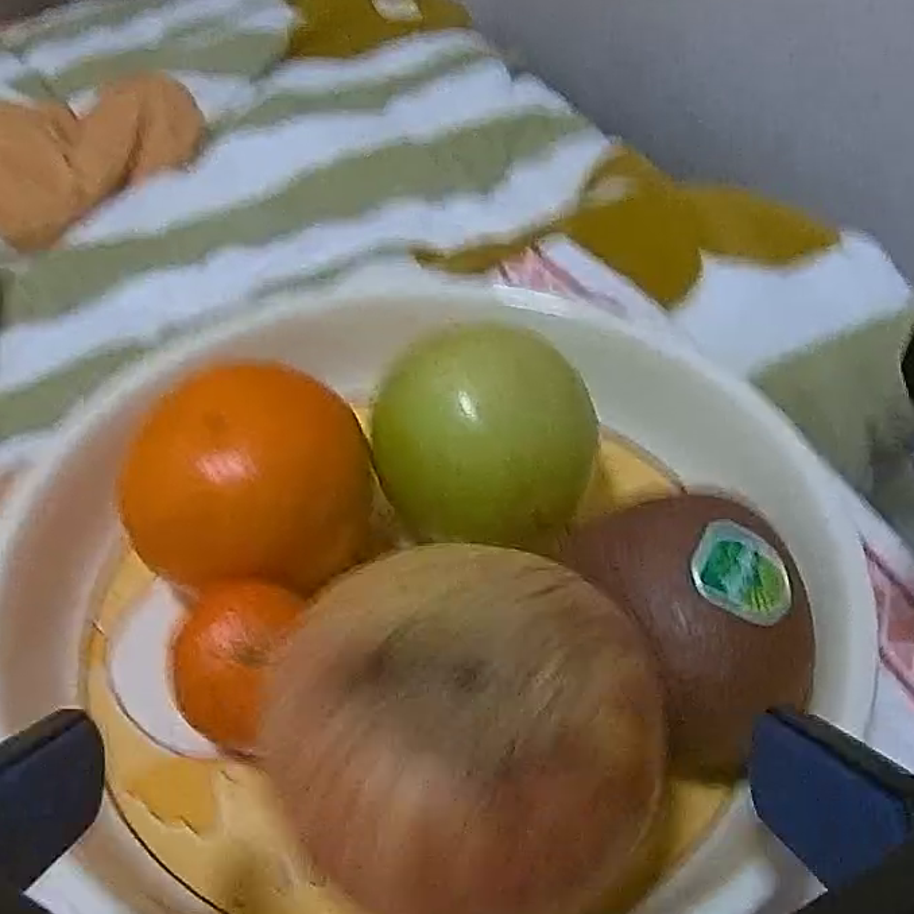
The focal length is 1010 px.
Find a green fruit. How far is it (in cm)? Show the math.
Position in the image: (484, 434)
Endpoints: (367, 425), (600, 443)
Size in the image = √((600 − 367)² + (443 − 425)²) = 234 px
Actual size ≈ 5.5 cm
Distance from the camera = focal length × actual size ÷ size in the image = 1010 × 5.5 ÷ 234 = 23.7 cm
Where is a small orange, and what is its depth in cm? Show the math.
Position in the image: (228, 659)
Endpoints: (198, 733), (254, 580)
Size in the image = √((254 − 198)² + (733 − 580)²) = 163 px
Actual size ≈ 3.5 cm
Distance from the camera = focal length × actual size ÷ size in the image = 1010 × 3.5 ÷ 163 = 21.7 cm
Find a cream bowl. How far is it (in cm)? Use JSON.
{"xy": [814, 549], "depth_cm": 22.2}
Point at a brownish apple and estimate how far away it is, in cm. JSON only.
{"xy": [471, 744], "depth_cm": 15.1}
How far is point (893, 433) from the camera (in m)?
0.48
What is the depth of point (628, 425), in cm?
27.3
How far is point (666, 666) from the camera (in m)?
0.19
